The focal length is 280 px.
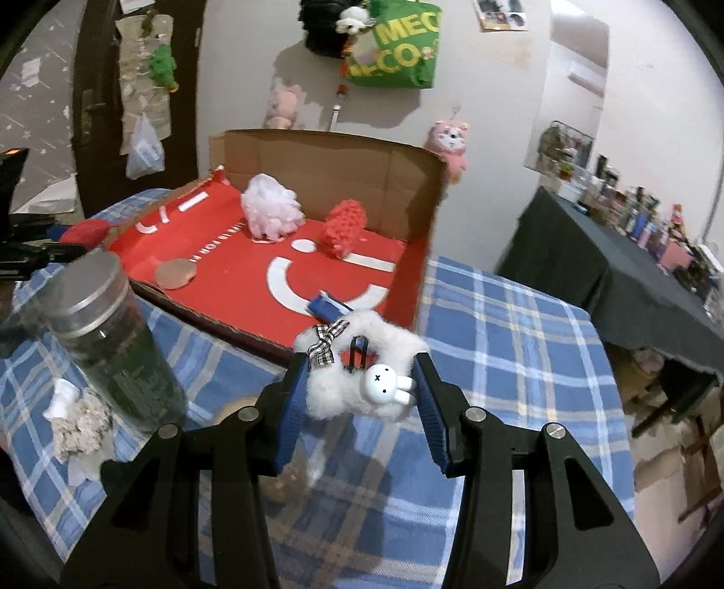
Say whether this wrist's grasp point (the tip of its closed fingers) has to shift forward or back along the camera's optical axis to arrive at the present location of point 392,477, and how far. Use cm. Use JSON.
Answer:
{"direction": "forward", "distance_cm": 2.6}

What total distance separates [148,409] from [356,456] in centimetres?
14.2

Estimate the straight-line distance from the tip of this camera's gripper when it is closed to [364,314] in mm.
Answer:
25

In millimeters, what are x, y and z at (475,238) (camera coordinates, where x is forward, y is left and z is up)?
(1209, -539, 237)

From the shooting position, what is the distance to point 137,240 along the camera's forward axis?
0.916ft

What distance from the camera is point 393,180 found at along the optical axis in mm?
356

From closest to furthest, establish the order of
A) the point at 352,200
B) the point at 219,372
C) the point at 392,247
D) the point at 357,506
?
the point at 357,506 < the point at 219,372 < the point at 352,200 < the point at 392,247

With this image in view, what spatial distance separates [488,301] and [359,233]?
7.35 inches

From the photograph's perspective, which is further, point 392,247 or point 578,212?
point 578,212

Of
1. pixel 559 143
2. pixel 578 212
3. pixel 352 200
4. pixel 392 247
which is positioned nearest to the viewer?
pixel 352 200

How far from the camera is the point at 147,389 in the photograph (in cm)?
12.4

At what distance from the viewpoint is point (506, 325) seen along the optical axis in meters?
0.29

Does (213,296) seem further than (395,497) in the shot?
Yes

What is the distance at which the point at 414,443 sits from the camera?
0.583ft

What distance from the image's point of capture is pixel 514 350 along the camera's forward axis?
0.852 ft

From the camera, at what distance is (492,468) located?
2.06 inches

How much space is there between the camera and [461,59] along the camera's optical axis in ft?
2.54

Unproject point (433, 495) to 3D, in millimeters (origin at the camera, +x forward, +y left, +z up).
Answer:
(146, -50, -139)

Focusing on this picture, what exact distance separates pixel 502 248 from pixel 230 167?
118.5 cm

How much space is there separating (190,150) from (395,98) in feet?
4.03

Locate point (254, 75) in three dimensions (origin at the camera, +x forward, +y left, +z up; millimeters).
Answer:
(1031, 530, 1077)

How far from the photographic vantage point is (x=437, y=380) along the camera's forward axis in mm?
96

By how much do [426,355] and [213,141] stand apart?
0.45 meters

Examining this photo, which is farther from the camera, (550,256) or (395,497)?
(550,256)

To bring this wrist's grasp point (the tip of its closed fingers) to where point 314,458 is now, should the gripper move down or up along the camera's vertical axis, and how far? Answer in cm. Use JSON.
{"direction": "down", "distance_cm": 7.8}

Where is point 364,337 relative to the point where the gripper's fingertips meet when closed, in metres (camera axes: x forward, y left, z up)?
(-0.001, -0.001, 0.014)

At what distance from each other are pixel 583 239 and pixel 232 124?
5.411 ft
